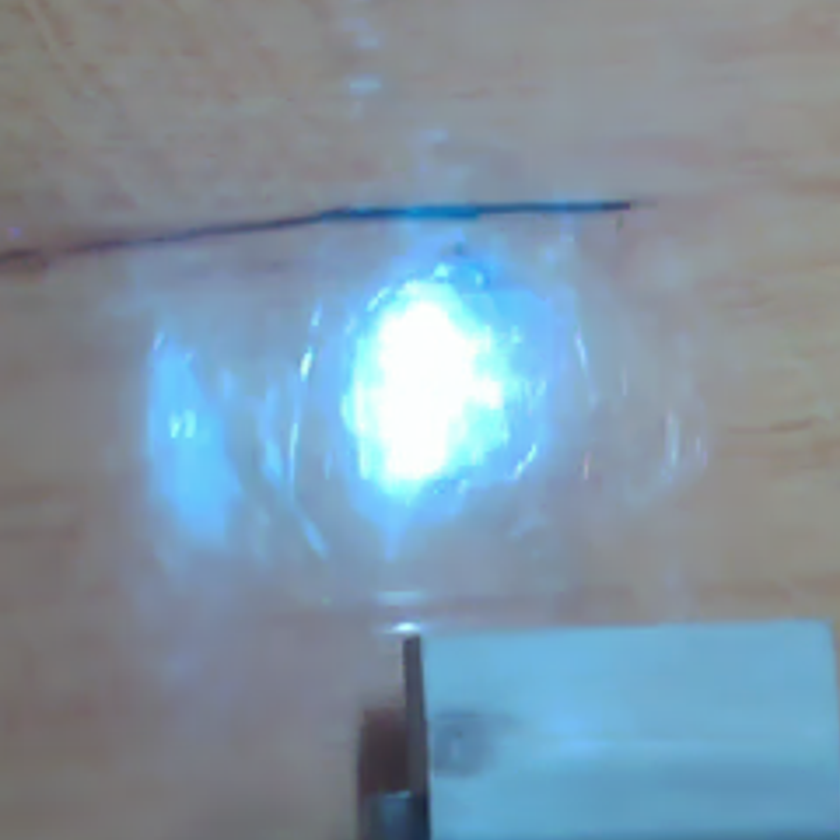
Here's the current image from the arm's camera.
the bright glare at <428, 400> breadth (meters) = 0.035
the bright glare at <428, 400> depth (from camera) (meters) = 0.329
